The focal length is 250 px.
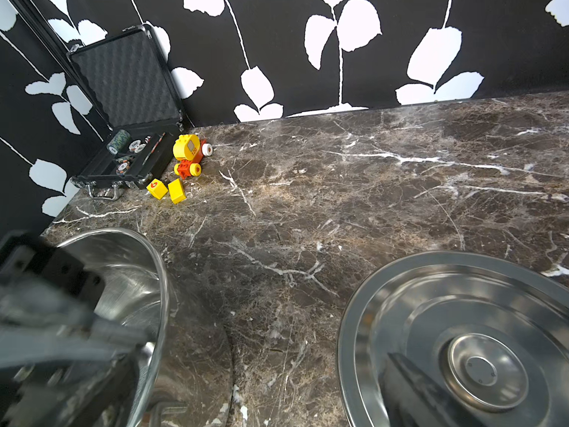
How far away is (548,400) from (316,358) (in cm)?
19.3

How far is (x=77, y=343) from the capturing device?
0.334ft

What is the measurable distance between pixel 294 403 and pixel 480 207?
338 mm

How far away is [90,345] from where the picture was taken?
0.097 meters

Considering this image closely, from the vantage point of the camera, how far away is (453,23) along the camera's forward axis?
44.7cm

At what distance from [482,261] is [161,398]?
1.191 ft

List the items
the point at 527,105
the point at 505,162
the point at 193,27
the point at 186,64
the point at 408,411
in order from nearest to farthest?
the point at 408,411 < the point at 505,162 < the point at 527,105 < the point at 193,27 < the point at 186,64

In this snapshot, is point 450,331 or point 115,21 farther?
point 115,21

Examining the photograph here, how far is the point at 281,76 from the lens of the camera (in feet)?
1.814

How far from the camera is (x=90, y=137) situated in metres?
0.709

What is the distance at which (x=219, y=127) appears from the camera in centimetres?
63.9

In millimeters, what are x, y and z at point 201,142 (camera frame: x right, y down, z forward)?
(-199, -155, 571)

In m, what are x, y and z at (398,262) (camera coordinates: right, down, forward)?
(0.145, 0.061, 0.346)

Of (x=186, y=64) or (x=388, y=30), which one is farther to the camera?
(x=186, y=64)

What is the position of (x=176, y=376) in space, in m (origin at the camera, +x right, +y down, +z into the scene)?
(-0.082, 0.114, 0.176)

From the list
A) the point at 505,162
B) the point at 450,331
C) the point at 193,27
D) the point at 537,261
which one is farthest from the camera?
the point at 193,27

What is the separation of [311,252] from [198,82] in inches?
19.16

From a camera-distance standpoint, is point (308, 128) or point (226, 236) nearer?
point (226, 236)

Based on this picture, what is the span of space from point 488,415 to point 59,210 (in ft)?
2.986

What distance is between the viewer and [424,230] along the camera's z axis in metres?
0.366

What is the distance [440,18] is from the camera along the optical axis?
44.4 centimetres

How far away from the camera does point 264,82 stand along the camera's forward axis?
56.9 centimetres

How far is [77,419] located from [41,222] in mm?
790
